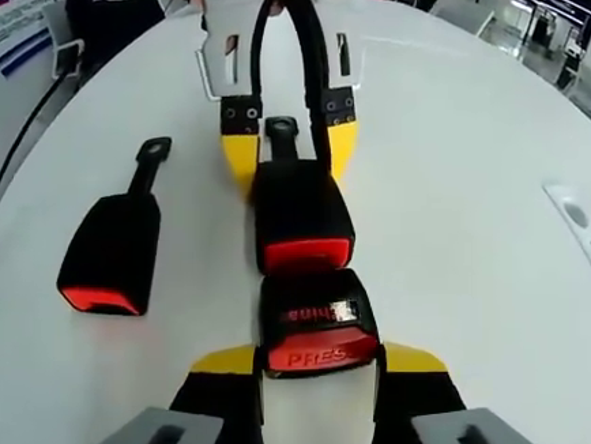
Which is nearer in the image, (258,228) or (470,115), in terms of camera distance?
(258,228)

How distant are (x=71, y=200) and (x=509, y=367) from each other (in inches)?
12.91

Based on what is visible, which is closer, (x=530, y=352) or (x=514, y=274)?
(x=530, y=352)

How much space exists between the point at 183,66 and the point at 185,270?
1.128 feet

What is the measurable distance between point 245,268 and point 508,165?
0.263 metres

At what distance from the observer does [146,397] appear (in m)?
0.106

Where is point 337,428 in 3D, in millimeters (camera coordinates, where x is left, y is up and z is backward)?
(-17, -91, -103)

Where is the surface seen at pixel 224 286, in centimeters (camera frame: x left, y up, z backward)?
(3.8, -3.4, -14.7)

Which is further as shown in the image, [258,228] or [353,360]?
[258,228]

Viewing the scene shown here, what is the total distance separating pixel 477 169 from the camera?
0.217 metres

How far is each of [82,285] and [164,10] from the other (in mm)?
1064

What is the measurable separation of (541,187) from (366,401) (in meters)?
0.265

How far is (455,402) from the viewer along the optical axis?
61 mm

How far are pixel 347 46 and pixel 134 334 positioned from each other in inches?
7.61

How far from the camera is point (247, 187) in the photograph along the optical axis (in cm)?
17.0

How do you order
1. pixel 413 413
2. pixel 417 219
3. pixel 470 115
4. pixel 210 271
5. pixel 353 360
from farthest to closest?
pixel 470 115
pixel 417 219
pixel 210 271
pixel 353 360
pixel 413 413

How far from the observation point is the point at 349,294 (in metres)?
0.118

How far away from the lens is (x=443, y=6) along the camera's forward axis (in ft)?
3.292

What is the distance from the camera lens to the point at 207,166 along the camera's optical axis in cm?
20.8

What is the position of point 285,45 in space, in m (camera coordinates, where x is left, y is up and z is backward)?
(0.019, 0.280, -0.398)

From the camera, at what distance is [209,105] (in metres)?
0.271

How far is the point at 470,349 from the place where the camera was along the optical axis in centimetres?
12.4

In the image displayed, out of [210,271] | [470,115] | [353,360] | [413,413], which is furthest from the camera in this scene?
[470,115]
